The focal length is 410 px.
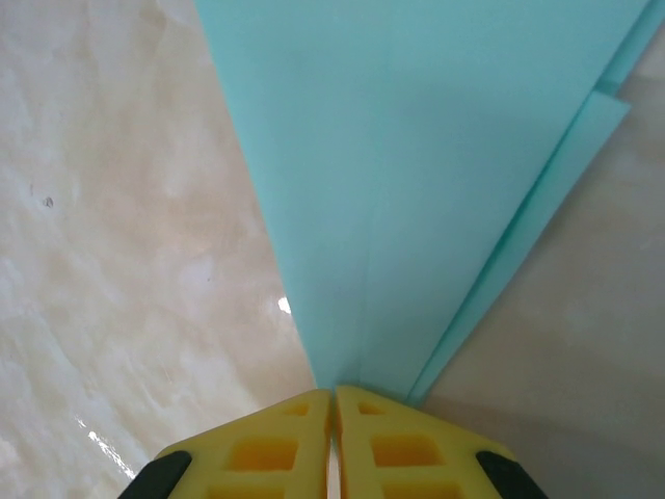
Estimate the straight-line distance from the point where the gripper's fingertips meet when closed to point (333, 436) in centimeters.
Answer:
0.7

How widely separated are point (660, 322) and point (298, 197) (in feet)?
0.225

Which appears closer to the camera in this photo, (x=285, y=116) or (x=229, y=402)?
(x=285, y=116)

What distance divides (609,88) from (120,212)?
0.390 feet

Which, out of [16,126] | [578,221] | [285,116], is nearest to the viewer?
[578,221]

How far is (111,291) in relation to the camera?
0.410 feet

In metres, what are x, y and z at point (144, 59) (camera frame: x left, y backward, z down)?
(0.049, -0.105, -0.050)

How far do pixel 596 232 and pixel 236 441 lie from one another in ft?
0.225

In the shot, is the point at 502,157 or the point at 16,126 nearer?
the point at 502,157

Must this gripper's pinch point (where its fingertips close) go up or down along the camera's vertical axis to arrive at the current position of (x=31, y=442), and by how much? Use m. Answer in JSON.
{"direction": "down", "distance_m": 0.040}

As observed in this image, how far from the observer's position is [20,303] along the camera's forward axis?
5.93 inches

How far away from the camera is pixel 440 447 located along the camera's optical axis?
6.6 cm

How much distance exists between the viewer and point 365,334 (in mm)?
87

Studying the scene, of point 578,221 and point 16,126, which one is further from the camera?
point 16,126

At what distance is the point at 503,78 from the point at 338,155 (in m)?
0.033

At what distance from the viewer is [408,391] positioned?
0.276ft

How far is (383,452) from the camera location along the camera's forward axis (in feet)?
0.230

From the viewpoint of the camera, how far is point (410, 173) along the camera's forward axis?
0.077 metres

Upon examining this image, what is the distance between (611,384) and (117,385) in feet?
0.438

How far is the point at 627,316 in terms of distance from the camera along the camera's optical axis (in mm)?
66

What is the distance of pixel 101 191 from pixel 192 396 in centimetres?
6.6

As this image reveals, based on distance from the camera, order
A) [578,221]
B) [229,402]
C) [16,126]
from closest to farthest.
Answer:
1. [578,221]
2. [229,402]
3. [16,126]

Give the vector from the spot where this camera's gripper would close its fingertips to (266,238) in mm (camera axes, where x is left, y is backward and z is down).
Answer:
(16, -3, -39)

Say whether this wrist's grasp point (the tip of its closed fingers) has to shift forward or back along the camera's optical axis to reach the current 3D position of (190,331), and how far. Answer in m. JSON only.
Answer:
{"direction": "forward", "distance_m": 0.018}

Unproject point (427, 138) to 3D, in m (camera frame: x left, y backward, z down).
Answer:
(-0.017, -0.074, -0.021)

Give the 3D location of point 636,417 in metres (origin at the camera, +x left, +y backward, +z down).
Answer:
(-0.050, -0.067, 0.027)

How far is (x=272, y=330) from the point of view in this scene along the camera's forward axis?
99 millimetres
